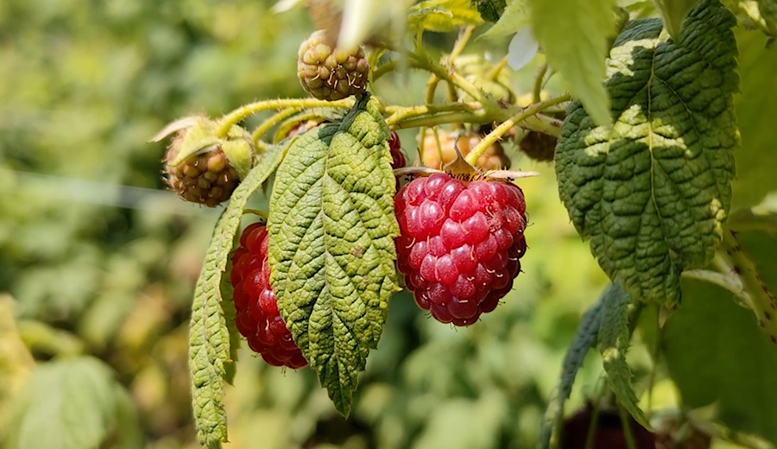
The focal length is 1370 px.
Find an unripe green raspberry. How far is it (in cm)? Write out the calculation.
Position in the image: (205, 160)
Edges: (154, 136), (243, 177)
Size in pixels = √((243 - 154)² + (177 - 136)²) = 98 px
Physical size ≈ 1.6 cm
Depth = focal length · physical size / size in pixels = 1370 · 1.6 / 98 = 22.4 cm
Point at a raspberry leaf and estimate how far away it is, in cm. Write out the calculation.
Position in the image: (335, 243)
Edges: (337, 409), (361, 98)
Size in pixels = √((361 - 337)² + (409 - 98)²) = 312 px
Physical size ≈ 4.4 cm
Depth = focal length · physical size / size in pixels = 1370 · 4.4 / 312 = 19.3 cm
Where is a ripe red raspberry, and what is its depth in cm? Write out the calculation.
Position in the image: (458, 243)
Edges: (458, 325), (460, 180)
Size in pixels = √((460 - 458)² + (325 - 180)²) = 145 px
Physical size ≈ 2.1 cm
Depth = focal length · physical size / size in pixels = 1370 · 2.1 / 145 = 19.8 cm
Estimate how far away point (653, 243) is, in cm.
17.6
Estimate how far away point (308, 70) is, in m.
0.205
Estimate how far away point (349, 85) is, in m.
0.202
